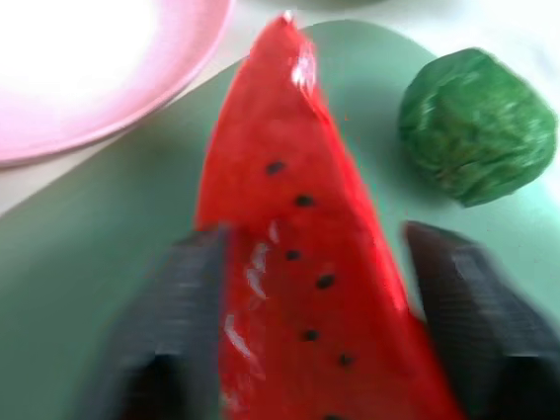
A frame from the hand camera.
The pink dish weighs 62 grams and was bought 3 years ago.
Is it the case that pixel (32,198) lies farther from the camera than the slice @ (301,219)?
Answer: yes
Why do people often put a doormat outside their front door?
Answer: It lets people wipe dirt and water off their shoes before they come inside.
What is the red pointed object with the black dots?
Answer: It looks like a toy or model slice of watermelon.
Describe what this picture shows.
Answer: A shiny red wedge with black dots is between two blurry dark gripper fingers over a green surface, with a wrinkled green ball on the right and part of a pink dish at the upper left.
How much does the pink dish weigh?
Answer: The pink dish weighs 62 grams.
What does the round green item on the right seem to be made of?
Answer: It seems to be made of crumpled, shiny material, perhaps plastic or tape wrapped into a ball.
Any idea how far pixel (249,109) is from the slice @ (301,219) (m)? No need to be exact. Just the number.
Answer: 0.03
